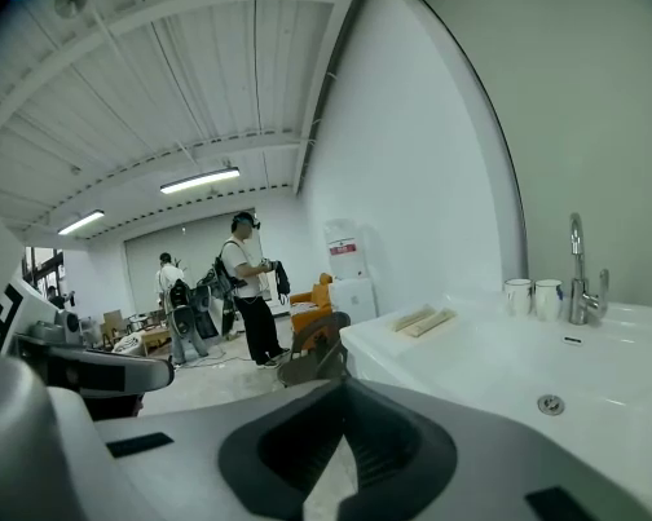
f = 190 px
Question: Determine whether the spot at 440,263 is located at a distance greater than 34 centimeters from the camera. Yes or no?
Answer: Yes.

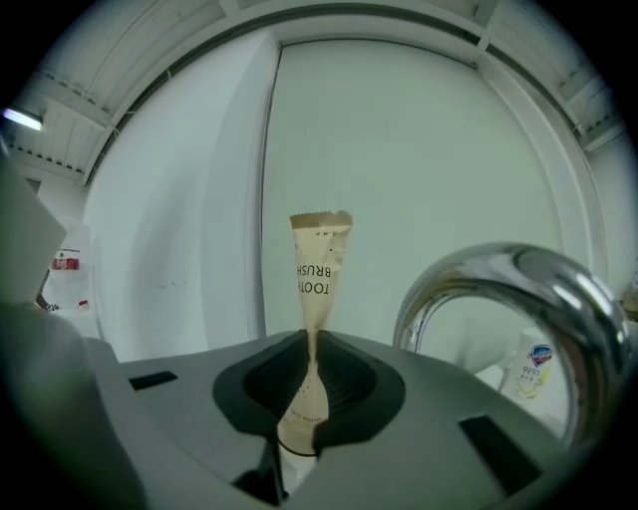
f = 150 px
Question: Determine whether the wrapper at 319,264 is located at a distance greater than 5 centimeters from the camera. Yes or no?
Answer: Yes.

